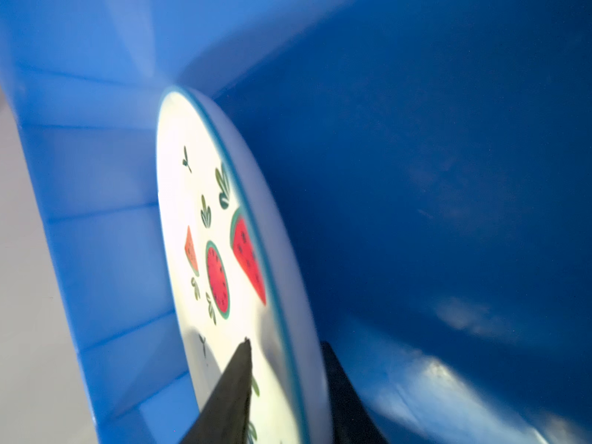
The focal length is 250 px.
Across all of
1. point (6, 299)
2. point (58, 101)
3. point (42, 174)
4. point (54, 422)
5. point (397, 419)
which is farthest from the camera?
point (54, 422)

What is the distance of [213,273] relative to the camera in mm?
138

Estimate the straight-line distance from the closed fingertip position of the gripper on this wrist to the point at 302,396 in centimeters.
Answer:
3.8

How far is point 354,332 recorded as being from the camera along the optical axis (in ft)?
0.38

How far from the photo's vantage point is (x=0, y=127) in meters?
0.41

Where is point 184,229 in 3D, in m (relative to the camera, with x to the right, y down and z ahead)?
(-0.079, 0.005, 0.173)

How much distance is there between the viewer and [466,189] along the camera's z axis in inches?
3.00

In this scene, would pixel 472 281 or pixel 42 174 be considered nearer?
pixel 472 281

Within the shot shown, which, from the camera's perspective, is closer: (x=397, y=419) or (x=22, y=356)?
(x=397, y=419)

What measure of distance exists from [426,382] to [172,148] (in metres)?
0.16

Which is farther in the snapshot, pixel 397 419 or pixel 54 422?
pixel 54 422

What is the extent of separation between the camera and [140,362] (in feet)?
0.69

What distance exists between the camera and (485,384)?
0.277ft

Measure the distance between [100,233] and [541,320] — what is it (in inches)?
9.89

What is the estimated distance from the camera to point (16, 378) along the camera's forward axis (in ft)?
1.50

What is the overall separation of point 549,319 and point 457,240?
1.10 inches

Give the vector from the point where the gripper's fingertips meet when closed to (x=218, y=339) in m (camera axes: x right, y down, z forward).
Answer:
(-0.044, 0.022, 0.062)

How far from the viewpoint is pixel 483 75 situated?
0.07m

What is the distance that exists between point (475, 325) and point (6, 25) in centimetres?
17.3

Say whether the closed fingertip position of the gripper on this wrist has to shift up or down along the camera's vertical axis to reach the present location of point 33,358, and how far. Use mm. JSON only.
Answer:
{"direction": "down", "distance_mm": 204}

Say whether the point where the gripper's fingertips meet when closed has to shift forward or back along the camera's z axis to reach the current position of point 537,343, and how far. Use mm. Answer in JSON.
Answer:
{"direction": "back", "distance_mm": 22}

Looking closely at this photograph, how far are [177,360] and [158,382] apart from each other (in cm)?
2.1

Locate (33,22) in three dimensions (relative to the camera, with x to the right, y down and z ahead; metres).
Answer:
(-0.084, -0.060, 0.073)

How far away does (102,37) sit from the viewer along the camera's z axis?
0.271ft

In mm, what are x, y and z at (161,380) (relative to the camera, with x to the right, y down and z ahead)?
(-122, 133, 222)

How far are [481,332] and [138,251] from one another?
0.758 ft

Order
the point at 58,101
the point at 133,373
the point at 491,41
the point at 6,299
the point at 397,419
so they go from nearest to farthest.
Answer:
the point at 491,41
the point at 397,419
the point at 58,101
the point at 133,373
the point at 6,299
